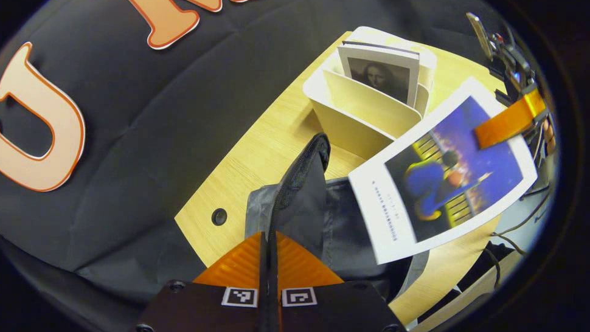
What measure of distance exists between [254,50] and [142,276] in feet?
3.057

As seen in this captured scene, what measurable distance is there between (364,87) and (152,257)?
88.9cm

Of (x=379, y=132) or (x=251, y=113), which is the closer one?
(x=379, y=132)

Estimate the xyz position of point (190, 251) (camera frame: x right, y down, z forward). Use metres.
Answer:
(-0.351, 0.353, 0.553)

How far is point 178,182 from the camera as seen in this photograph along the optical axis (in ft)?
1.594

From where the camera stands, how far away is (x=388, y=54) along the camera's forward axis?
0.266 metres

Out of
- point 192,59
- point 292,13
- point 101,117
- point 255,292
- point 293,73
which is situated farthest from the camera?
point 293,73

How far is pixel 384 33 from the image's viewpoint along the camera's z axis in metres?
0.385

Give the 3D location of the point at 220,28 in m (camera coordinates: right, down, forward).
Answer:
(-0.151, -0.347, 0.306)

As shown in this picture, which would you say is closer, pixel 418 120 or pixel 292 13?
pixel 418 120

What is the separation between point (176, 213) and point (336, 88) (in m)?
0.639

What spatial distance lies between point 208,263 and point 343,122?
1.749 ft

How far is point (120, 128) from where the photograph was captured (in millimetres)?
261

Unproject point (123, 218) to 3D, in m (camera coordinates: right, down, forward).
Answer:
(-0.458, 0.178, 0.359)

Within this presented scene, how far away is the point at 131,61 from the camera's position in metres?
0.202

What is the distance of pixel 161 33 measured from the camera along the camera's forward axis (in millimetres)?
209

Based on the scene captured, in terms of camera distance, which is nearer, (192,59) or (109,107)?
(109,107)

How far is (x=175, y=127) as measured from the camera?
378mm

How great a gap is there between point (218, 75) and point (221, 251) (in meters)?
0.518

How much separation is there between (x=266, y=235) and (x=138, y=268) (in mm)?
712

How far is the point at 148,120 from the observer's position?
1.016 feet

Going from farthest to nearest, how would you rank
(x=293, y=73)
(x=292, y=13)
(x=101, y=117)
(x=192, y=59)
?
1. (x=293, y=73)
2. (x=292, y=13)
3. (x=192, y=59)
4. (x=101, y=117)

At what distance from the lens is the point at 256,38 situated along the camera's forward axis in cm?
39.8
